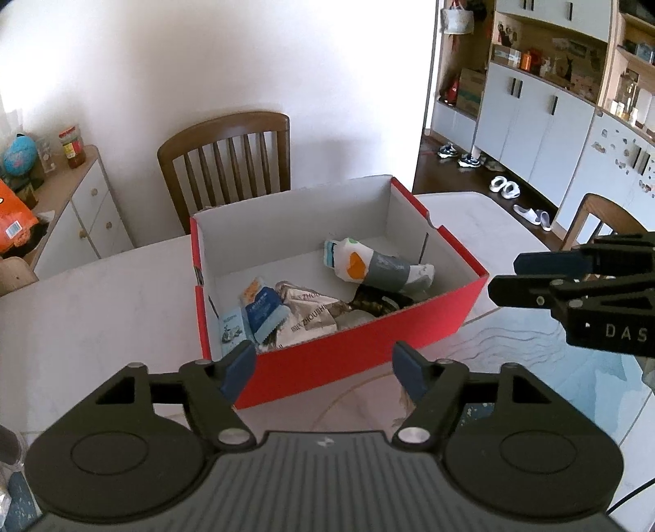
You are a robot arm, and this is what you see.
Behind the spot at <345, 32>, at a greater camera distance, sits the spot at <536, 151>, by 34.7 in.
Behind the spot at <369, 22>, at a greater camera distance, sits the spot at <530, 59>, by 28.2 in.
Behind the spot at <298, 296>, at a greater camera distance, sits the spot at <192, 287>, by 2.7 in.
